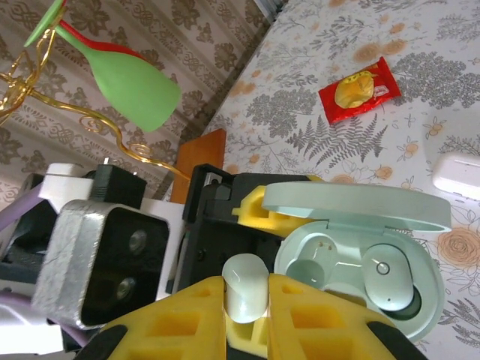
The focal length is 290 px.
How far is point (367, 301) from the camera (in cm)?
10.2
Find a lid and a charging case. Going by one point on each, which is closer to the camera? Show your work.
Lid: at (352, 204), depth ≈ 8.4 cm
Charging case: at (335, 236), depth ≈ 11.5 cm
Compare the depths: 8.4 < 11.5
Closer to the camera: lid
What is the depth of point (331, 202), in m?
0.087
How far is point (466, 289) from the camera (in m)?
0.275
